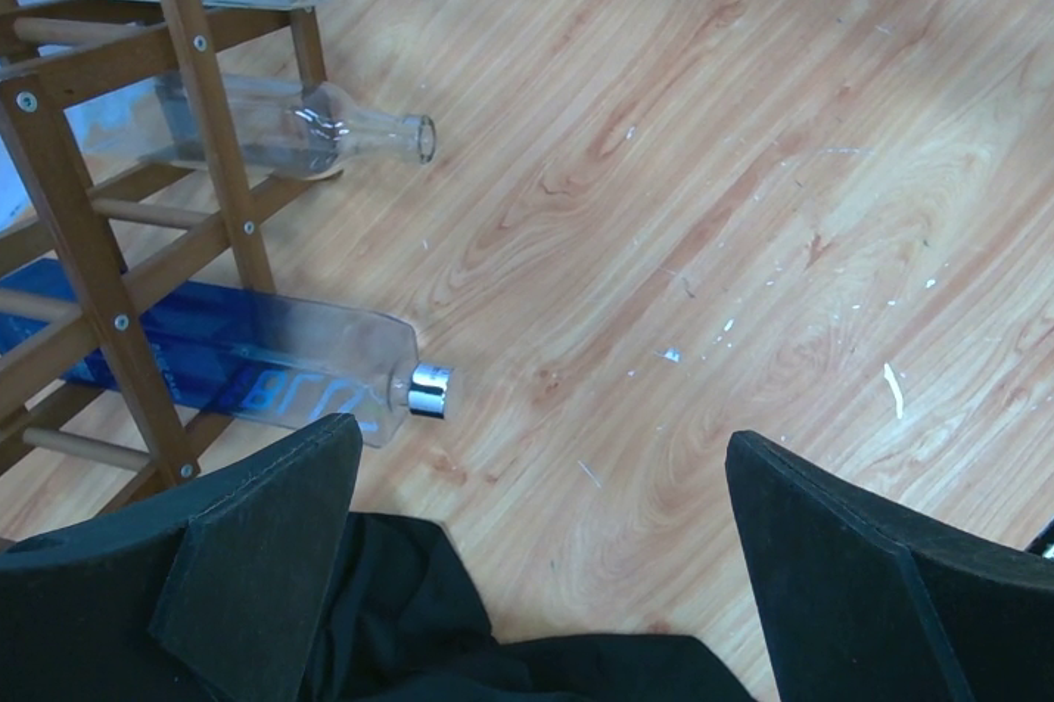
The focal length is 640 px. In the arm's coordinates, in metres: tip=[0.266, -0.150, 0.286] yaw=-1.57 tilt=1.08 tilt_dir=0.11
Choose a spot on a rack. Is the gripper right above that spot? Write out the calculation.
Rack: pixel (130, 39)
Going straight down, the gripper lands at: (627, 465)
Offset right in the picture ~ -0.220 m
Offset up in the picture ~ 0.190 m
Picture right, in the arm's axes = (cos(yaw), sin(yaw)) = (cos(-1.57), sin(-1.57)) = (0.001, -1.000)
Picture up, in the arm's axes = (-sin(yaw), cos(yaw)) = (1.000, 0.001)
Move = offset right * picture right + offset up * picture up = -0.220 * (0.001, -1.000) + 0.190 * (1.000, 0.001) = (0.190, 0.220) m
Target = tip + move = (0.266, -0.150) + (0.190, 0.220) = (0.456, 0.070) m
Length of the move = sqrt(0.190**2 + 0.220**2) = 0.291 m
Lined up (within 0.02 m)? 0.291 >= 0.02, so no
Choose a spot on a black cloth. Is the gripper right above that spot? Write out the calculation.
Black cloth: pixel (409, 649)
Going straight down, the gripper lands at: (627, 465)
Offset right in the picture ~ -0.127 m
Offset up in the picture ~ -0.113 m
Picture right, in the arm's axes = (cos(yaw), sin(yaw)) = (cos(-1.57), sin(-1.57)) = (0.001, -1.000)
Picture up, in the arm's axes = (-sin(yaw), cos(yaw)) = (1.000, 0.001)
Move = offset right * picture right + offset up * picture up = -0.127 * (0.001, -1.000) + (-0.113) * (1.000, 0.001) = (-0.113, 0.127) m
Target = tip + move = (0.266, -0.150) + (-0.113, 0.127) = (0.153, -0.023) m
Length of the move = sqrt((-0.113)**2 + 0.127**2) = 0.170 m
Lined up (within 0.02 m)? 0.170 >= 0.02, so no
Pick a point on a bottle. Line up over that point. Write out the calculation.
Bottle: pixel (269, 359)
Going straight down, the gripper lands at: (627, 465)
Offset right in the picture ~ -0.196 m
Offset up in the picture ~ 0.053 m
Picture right, in the arm's axes = (cos(yaw), sin(yaw)) = (cos(-1.57), sin(-1.57)) = (0.001, -1.000)
Picture up, in the arm's axes = (-sin(yaw), cos(yaw)) = (1.000, 0.001)
Move = offset right * picture right + offset up * picture up = -0.196 * (0.001, -1.000) + 0.053 * (1.000, 0.001) = (0.053, 0.196) m
Target = tip + move = (0.266, -0.150) + (0.053, 0.196) = (0.319, 0.046) m
Length of the move = sqrt(0.053**2 + 0.196**2) = 0.203 m
Lined up already (within 0.02 m)? 0.203 >= 0.02, so no
